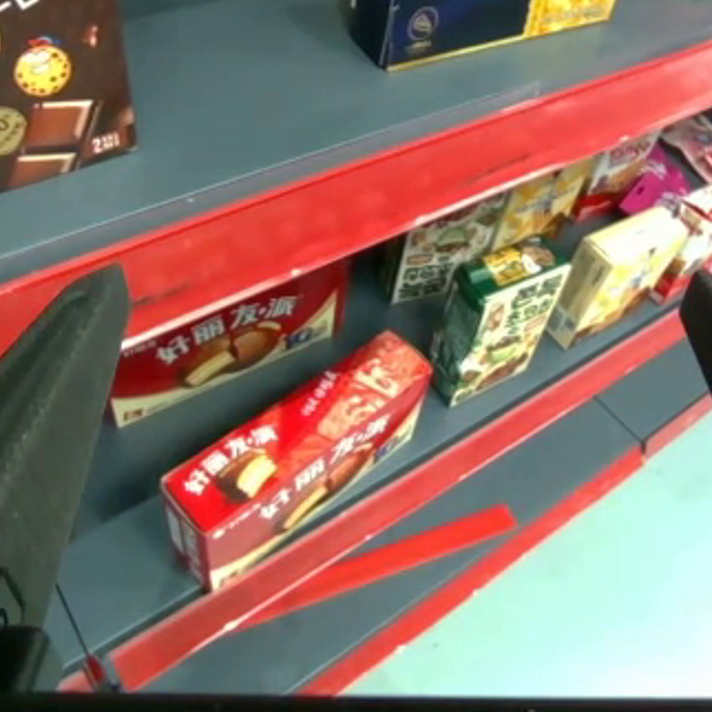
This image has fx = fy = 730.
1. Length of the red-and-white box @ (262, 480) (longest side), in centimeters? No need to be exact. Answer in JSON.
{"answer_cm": 27}
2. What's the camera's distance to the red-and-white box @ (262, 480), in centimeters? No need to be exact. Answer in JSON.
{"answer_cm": 59}
